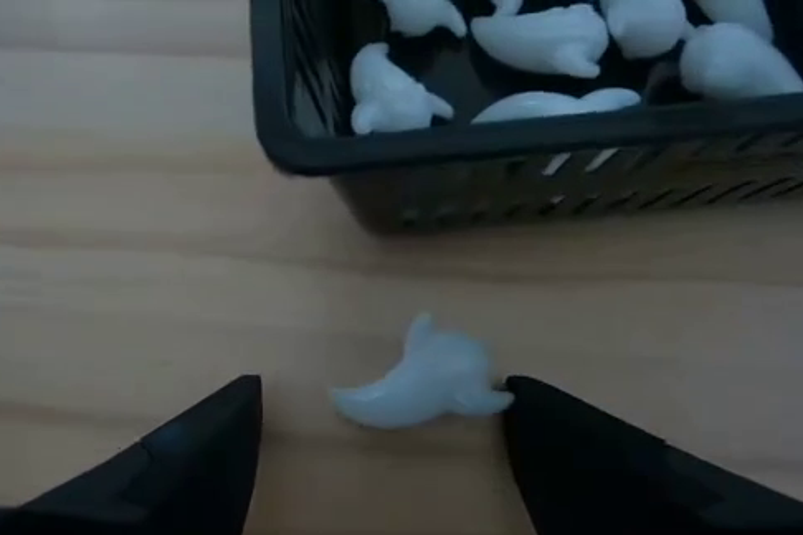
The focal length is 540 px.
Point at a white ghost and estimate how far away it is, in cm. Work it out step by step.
Position in the image: (418, 378)
Edge pixels: (385, 429), (481, 345)
Size in the image = sqrt((481 - 385)^2 + (429 - 345)^2) = 128 px
Actual size ≈ 2.6 cm
Depth = focal length * actual size / size in the image = 540 * 2.6 / 128 = 11.0 cm
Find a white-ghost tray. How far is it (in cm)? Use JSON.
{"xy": [299, 101], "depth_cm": 7.9}
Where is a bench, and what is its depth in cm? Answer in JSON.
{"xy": [19, 248], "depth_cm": 13.0}
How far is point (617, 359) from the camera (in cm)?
10.9
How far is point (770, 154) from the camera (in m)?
0.087
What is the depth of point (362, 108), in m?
0.119
